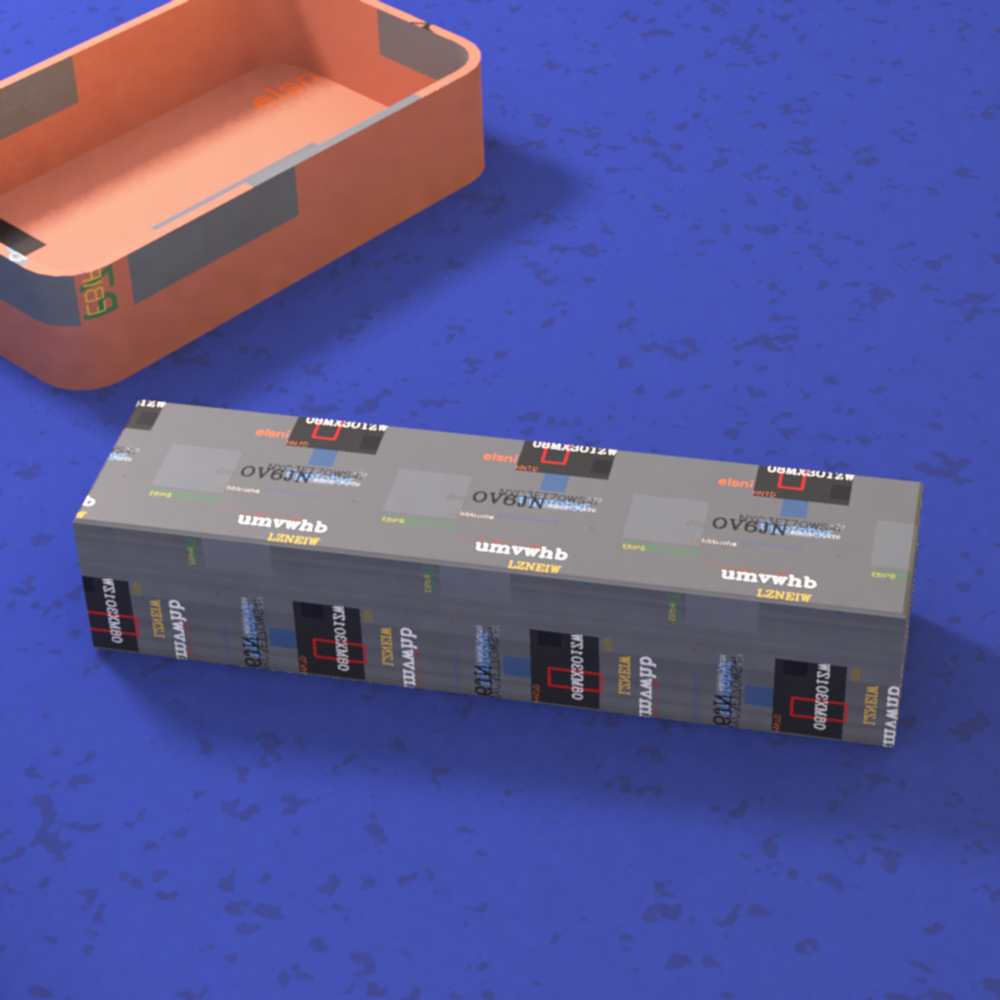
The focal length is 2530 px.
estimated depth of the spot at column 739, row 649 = 52.0 cm
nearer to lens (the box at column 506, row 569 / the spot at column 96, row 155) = The box at column 506, row 569
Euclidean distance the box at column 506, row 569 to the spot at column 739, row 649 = 5.1 cm
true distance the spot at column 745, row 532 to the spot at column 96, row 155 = 27.8 cm
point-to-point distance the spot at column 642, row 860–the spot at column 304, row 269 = 23.0 cm
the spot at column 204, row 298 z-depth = 65.0 cm
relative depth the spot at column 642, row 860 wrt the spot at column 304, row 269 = -16.9 cm
